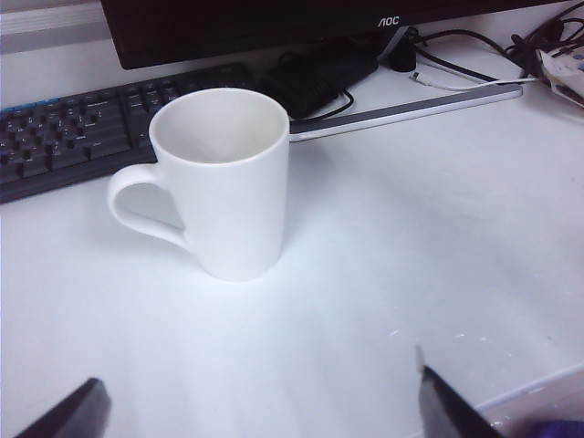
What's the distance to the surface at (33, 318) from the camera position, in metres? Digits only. 0.30
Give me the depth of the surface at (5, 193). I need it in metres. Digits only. 0.37
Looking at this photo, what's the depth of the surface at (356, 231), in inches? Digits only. 14
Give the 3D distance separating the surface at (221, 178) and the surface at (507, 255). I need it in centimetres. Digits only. 25
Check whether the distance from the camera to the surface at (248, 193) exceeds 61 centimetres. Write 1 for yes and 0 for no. 0
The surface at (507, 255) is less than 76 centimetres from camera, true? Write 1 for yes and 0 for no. 1
